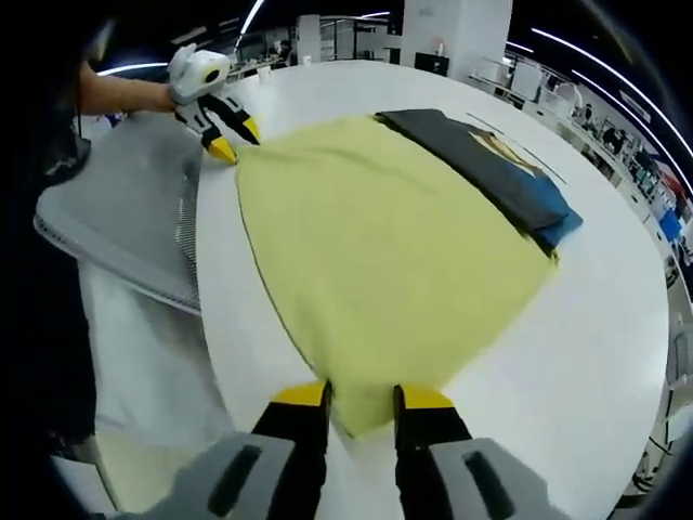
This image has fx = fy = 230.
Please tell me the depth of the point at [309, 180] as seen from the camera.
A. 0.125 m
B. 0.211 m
B. 0.211 m
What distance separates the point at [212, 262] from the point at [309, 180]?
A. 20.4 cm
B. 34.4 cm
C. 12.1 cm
C. 12.1 cm
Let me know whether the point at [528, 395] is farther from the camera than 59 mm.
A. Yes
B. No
A. Yes
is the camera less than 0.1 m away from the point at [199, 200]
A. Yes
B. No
B. No
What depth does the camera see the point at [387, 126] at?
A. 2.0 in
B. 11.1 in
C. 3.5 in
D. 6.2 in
B. 11.1 in
